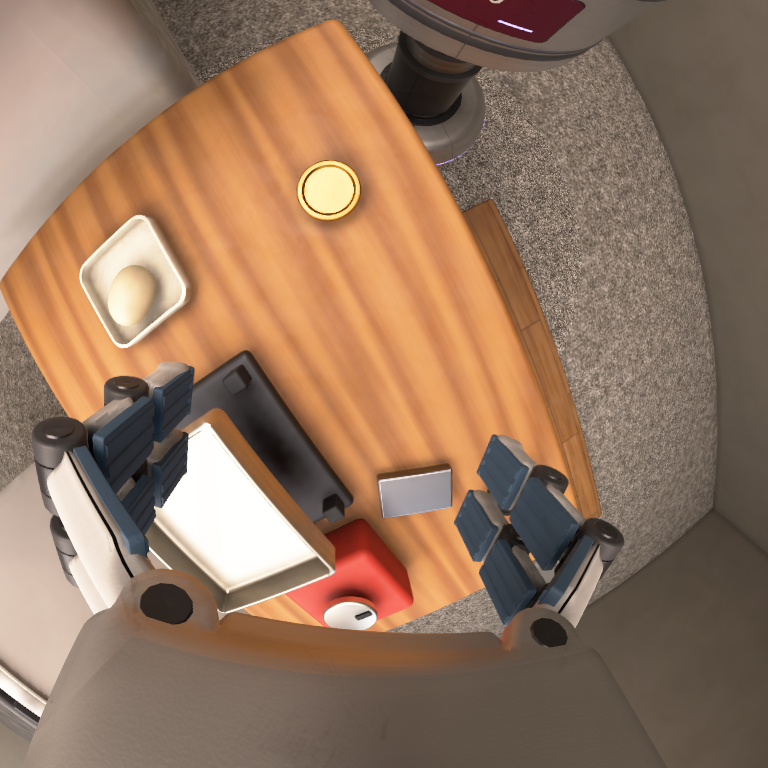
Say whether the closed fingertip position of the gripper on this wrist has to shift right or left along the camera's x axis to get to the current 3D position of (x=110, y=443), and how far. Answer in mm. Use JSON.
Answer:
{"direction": "left", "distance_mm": 46}

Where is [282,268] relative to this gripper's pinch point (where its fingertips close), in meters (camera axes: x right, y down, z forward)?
(-0.082, -0.144, 0.206)

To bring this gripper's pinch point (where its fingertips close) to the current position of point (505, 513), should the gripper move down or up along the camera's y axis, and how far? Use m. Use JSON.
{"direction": "down", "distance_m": 0.143}

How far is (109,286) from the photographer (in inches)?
12.74

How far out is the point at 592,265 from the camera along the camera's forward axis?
4.099ft

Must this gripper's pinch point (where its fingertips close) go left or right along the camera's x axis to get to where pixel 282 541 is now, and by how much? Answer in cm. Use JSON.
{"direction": "left", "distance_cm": 7.8}

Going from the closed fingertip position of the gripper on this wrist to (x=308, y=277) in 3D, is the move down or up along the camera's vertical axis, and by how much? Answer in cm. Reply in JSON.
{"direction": "up", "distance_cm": 13.5}

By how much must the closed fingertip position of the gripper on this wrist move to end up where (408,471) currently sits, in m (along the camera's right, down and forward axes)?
(0.048, 0.075, 0.287)

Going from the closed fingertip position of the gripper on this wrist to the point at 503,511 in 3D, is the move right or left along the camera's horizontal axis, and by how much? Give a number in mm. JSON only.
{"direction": "right", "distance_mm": 177}

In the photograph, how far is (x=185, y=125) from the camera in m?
0.286

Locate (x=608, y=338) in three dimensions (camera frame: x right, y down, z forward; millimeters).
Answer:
(937, -190, 1355)

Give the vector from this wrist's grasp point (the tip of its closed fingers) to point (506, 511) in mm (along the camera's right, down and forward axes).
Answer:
(182, 141, 313)

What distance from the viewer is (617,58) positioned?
0.955 metres

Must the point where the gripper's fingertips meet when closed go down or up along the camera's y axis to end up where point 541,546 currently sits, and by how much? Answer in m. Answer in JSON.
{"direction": "down", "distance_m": 0.022}

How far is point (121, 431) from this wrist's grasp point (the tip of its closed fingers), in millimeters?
84

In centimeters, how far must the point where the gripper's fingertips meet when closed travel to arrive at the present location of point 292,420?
25.4

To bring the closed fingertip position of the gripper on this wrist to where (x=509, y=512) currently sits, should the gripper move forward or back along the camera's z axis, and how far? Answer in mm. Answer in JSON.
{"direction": "forward", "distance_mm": 313}
